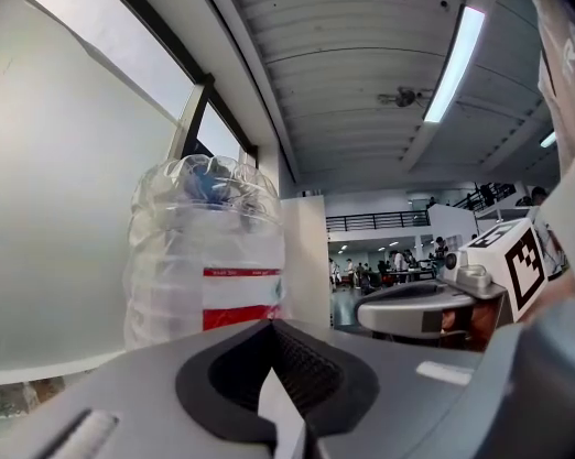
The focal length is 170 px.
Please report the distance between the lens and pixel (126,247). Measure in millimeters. 493 millimeters
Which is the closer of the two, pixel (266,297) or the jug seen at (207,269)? the jug seen at (207,269)
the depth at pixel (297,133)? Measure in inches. 81.9 inches
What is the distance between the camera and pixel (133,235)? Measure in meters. 0.160 meters
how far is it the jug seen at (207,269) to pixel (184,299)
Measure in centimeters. 3.9 centimeters
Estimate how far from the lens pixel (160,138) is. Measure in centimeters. 66.9 centimeters
